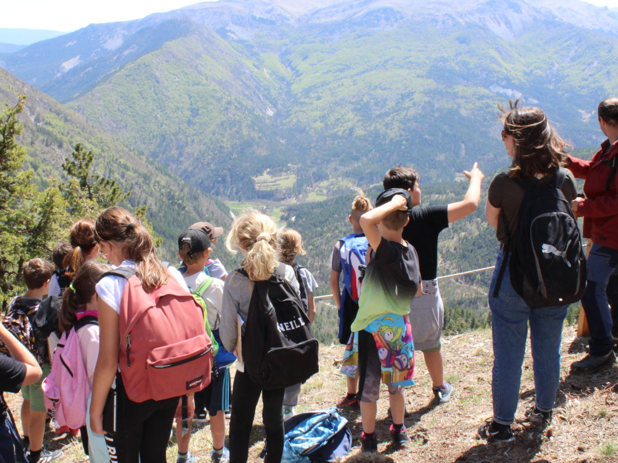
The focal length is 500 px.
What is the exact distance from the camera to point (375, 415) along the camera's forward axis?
12.6 ft

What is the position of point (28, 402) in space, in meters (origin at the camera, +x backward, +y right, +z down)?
(-4.15, -2.42, 1.48)

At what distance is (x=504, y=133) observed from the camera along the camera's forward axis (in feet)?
10.4

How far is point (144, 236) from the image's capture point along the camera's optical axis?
9.00 feet

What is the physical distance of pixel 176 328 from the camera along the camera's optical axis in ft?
8.56

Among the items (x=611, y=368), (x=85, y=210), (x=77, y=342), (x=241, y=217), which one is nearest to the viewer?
(x=77, y=342)

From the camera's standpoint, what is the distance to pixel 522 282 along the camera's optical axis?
3.13m

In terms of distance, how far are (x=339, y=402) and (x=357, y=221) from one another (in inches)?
70.5

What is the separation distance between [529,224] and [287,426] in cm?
231

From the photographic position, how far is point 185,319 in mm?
2662

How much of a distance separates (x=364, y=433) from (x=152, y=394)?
1.73 metres

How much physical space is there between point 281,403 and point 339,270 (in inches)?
60.0

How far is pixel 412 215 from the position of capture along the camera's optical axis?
387 cm

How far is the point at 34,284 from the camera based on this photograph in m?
4.04

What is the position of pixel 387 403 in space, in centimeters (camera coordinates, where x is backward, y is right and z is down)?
(-487, 73, 163)

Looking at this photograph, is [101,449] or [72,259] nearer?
[101,449]

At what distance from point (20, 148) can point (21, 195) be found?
62.0 inches

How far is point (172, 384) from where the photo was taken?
102 inches

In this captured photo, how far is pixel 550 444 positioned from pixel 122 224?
9.96 ft

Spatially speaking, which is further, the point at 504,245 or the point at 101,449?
the point at 504,245

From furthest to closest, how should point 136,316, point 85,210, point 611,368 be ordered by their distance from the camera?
point 85,210 > point 611,368 > point 136,316

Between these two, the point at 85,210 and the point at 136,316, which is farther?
the point at 85,210

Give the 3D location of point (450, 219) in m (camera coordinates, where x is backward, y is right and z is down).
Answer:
(-3.89, 1.04, -0.09)
